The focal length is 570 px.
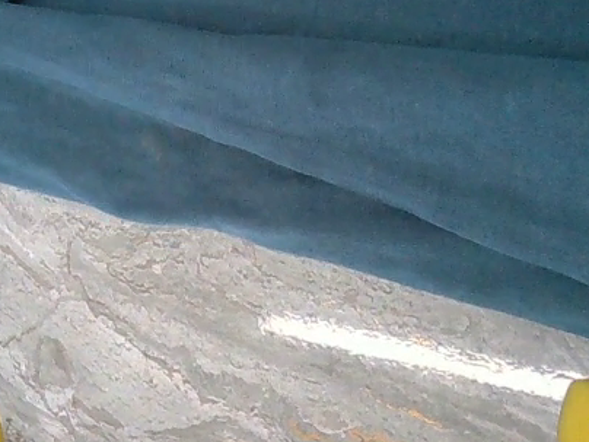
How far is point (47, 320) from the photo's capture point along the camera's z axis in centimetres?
29.7

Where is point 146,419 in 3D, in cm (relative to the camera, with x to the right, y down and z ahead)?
(-7.0, 9.4, 27.1)

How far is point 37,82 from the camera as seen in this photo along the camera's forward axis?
255 mm

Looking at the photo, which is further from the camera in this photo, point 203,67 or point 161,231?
point 161,231

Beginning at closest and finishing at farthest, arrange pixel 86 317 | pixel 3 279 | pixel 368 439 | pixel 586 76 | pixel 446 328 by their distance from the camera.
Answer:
pixel 586 76 → pixel 446 328 → pixel 368 439 → pixel 86 317 → pixel 3 279

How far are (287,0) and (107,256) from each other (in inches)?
5.68

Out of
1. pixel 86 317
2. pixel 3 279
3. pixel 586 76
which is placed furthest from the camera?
pixel 3 279

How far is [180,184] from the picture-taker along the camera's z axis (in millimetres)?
221

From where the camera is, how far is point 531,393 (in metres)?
0.178

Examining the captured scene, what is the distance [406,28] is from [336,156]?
0.045 metres

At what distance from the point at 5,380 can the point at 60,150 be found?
160 mm

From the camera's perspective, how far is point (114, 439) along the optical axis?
28.7 centimetres

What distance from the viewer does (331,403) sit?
0.216 meters

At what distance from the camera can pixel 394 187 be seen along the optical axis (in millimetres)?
177

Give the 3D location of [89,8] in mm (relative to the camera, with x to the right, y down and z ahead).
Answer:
(-87, -90, 234)

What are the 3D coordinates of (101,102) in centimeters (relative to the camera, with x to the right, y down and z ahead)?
(-8.2, -5.0, 23.7)

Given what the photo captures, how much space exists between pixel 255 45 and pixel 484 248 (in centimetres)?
9.8

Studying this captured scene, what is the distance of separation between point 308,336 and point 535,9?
132 mm

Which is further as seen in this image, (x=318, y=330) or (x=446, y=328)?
(x=318, y=330)

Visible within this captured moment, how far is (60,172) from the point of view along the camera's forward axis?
0.252 m

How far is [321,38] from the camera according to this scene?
0.615 ft

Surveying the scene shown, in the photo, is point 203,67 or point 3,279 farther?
point 3,279

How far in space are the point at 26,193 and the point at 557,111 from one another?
0.248 meters
